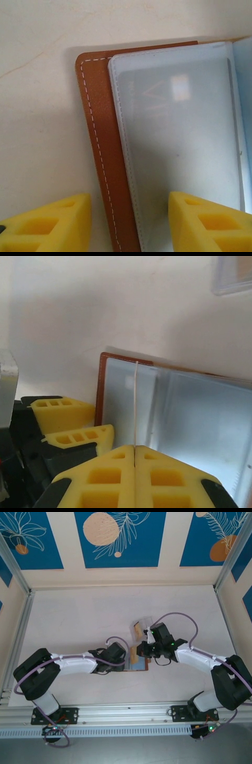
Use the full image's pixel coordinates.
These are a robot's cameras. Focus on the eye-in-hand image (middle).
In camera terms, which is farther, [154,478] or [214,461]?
[214,461]

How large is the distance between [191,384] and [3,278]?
389mm

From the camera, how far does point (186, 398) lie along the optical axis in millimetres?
149

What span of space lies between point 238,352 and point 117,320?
0.110 m

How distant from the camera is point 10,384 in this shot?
0.399ft

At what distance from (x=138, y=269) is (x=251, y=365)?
4.77 inches

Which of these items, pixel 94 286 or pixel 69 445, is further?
pixel 94 286

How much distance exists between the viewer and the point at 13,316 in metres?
0.344

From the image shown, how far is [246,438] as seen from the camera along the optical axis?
12.5 cm

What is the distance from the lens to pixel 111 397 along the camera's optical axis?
19.6cm

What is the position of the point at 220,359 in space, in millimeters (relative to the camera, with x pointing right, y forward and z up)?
(63, 136, 15)

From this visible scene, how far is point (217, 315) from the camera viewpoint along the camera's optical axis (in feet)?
0.445

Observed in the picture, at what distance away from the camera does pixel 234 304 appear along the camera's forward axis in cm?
12.9

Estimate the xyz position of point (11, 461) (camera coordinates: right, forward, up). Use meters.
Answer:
(-0.074, 0.135, -0.051)

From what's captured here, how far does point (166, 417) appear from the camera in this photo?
0.160 metres

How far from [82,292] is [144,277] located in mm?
82

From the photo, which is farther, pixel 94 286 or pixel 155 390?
pixel 94 286
